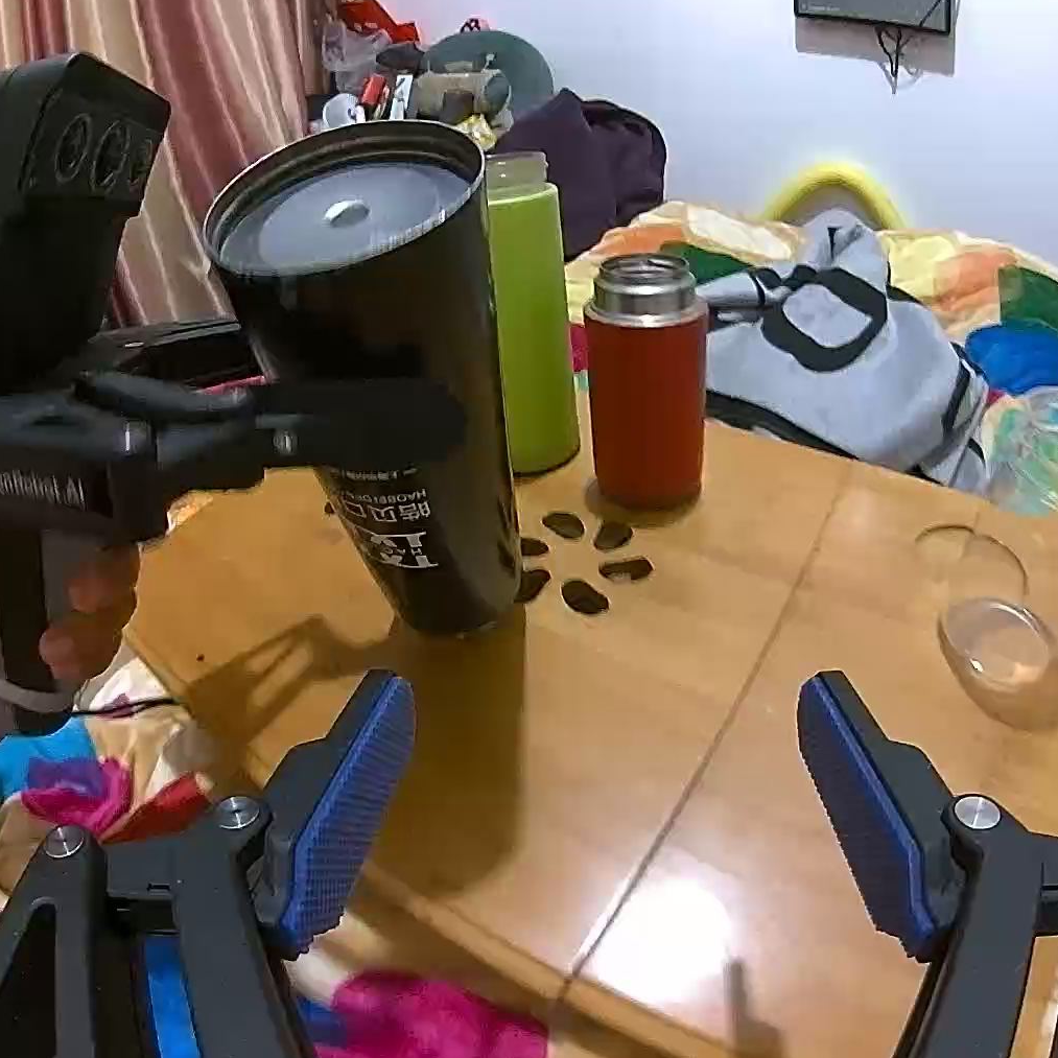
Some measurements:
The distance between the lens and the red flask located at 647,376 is 301 millimetres.
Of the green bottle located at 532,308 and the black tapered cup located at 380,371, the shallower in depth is the black tapered cup.
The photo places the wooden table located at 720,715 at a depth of 247 millimetres.
